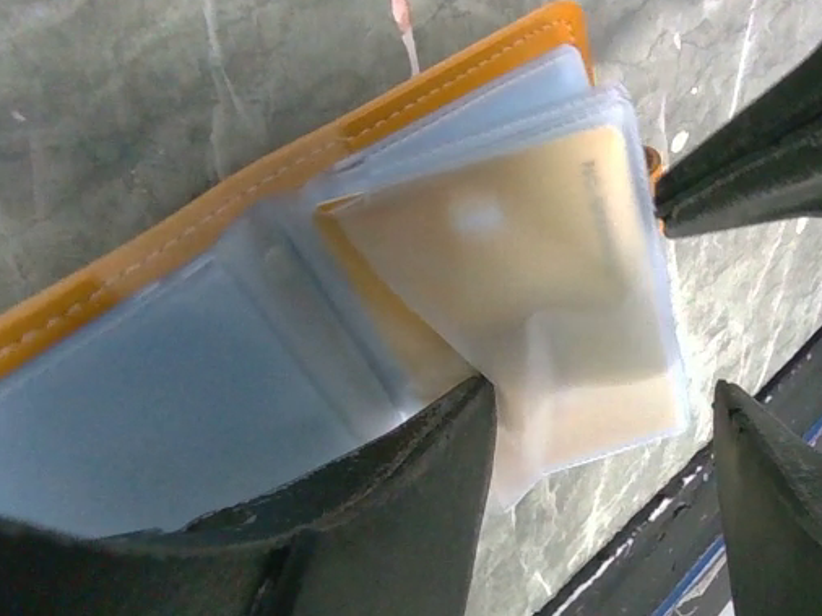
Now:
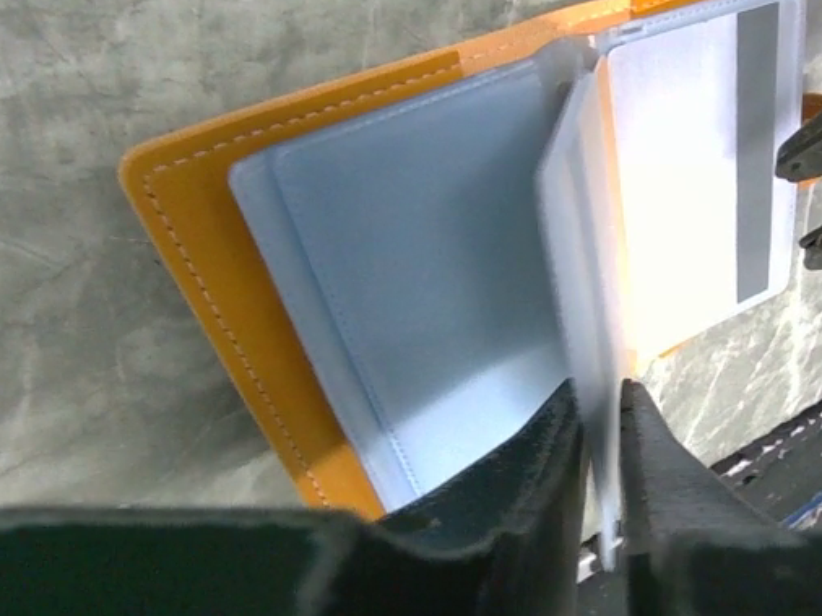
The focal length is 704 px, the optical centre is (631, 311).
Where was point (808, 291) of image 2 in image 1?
[695, 325]
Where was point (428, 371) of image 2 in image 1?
hidden
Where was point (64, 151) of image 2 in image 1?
out of view
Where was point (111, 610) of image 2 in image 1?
on the gripper
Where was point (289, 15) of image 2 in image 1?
out of view
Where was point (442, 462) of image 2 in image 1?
out of view
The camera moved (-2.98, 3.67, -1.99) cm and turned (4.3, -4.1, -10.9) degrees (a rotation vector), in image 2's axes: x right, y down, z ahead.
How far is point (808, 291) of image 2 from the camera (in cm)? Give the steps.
In image 1: (695, 325)
Lens distortion: small
With the camera's turn undone = (695, 325) rotated by (-4.3, 4.1, 10.9) degrees = (737, 395)
Shift in y = 395 - 291 = 104 px
Pixels from centre = 395 - 311 = 84 px
Depth = (focal length × move down - pixels from centre × move ahead) / shift = (704 × 3.67 - 84 × (-1.99)) / 104 = (2583.68 - (-167.16)) / 104 = 2750.84 / 104 = 26.5 cm
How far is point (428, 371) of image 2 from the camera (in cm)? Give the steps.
In image 1: hidden, so can't triangulate
Depth by eye ≈ 15.1 cm
